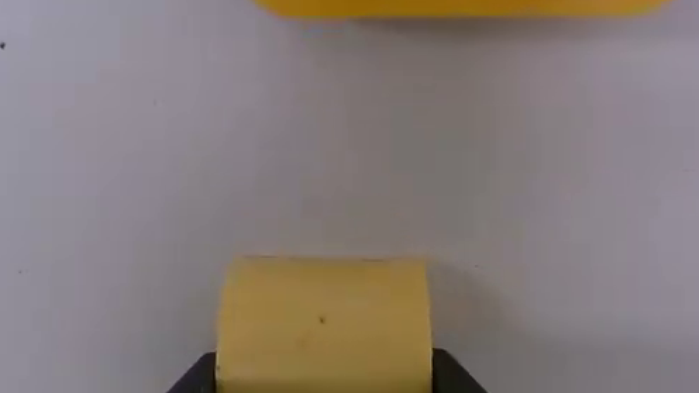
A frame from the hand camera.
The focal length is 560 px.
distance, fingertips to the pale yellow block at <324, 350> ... 0.018m.
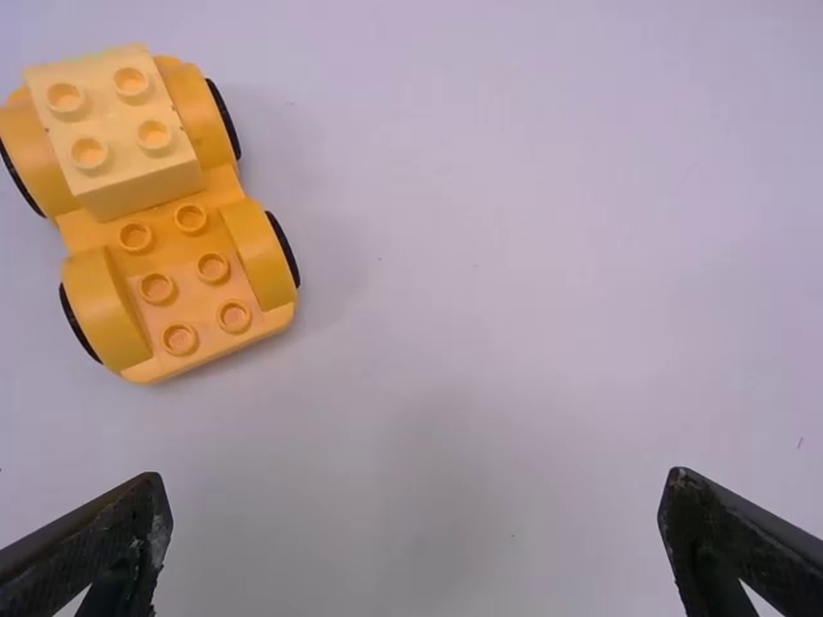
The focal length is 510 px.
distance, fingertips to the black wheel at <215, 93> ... 0.134m.
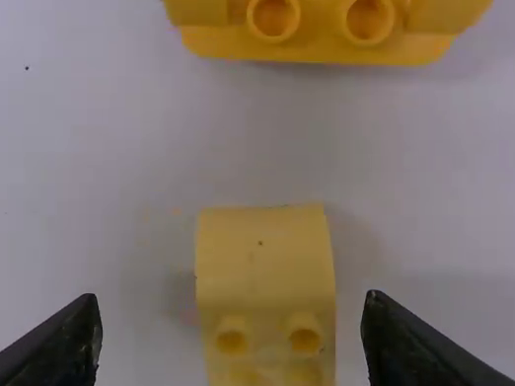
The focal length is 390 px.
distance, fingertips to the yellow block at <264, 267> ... 0.020m.
